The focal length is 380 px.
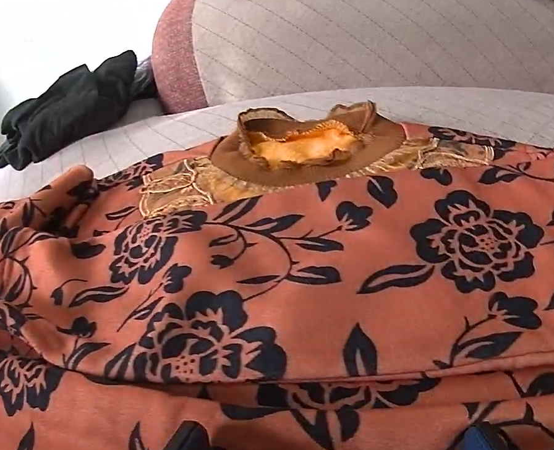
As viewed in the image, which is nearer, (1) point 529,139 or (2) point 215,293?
(2) point 215,293

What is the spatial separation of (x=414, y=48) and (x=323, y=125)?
24.6 centimetres

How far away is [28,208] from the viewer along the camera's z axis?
0.272 meters

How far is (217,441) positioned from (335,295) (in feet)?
0.266

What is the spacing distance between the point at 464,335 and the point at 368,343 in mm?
39

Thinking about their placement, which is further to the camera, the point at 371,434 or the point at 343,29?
the point at 343,29

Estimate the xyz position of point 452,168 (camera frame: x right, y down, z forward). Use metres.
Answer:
(0.112, -0.042, 0.230)

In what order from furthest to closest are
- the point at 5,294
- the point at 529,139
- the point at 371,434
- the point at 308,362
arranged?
the point at 529,139, the point at 5,294, the point at 308,362, the point at 371,434

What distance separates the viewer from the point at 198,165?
0.316 metres

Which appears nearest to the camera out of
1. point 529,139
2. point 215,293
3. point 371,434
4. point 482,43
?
point 371,434

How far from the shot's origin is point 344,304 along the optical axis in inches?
6.24

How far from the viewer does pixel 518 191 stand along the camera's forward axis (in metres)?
0.201

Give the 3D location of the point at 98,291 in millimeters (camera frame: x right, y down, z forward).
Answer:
(-108, 34, 210)

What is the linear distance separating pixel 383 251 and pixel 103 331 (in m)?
0.151

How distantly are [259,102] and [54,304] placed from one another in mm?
348

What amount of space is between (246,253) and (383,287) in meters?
0.077

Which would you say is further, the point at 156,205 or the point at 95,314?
the point at 156,205

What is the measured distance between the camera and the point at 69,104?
49.1 cm

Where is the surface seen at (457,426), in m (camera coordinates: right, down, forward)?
(0.055, 0.060, 0.095)

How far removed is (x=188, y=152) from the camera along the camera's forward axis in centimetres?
33.5

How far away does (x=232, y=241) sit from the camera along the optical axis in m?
0.215

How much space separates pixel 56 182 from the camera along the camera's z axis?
0.989 feet

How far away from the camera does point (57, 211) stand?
295mm
